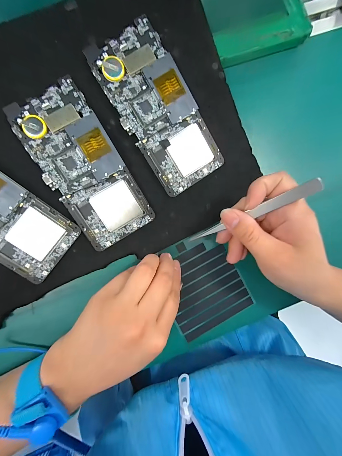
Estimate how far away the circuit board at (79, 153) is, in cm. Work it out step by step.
Edges: (32, 98), (120, 240)
Actual span ≈ 16.6 cm
Span in pixels = sqrt((120 - 32)^2 + (240 - 98)^2) = 167 px
Focal length ≈ 200 px
Depth = focal length * actual span / span in pixels = 200 * 16.6 / 167 = 19.9 cm
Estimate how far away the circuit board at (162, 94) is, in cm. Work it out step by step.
Edges: (113, 38), (194, 184)
Actual span ≈ 16.8 cm
Span in pixels = sqrt((194 - 113)^2 + (184 - 38)^2) = 167 px
Depth = focal length * actual span / span in pixels = 200 * 16.8 / 167 = 20.1 cm
